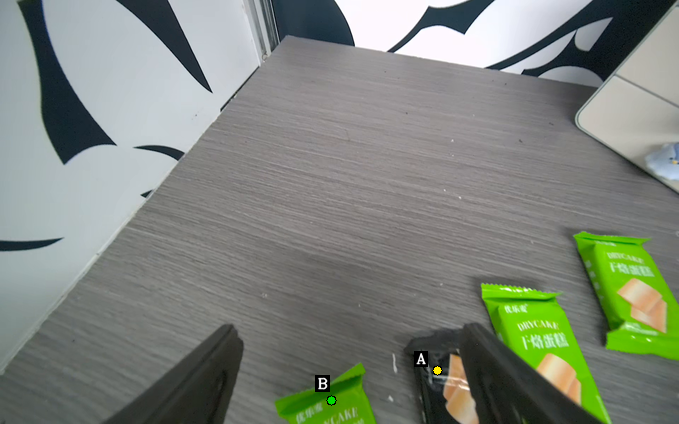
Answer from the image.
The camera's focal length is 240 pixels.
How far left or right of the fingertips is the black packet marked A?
6 centimetres to the right to line up with the black packet marked A.
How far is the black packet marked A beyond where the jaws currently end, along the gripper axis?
Estimated 2 centimetres.
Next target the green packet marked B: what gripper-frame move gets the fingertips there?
1 centimetre to the left, 7 centimetres down and 2 centimetres forward to get there.
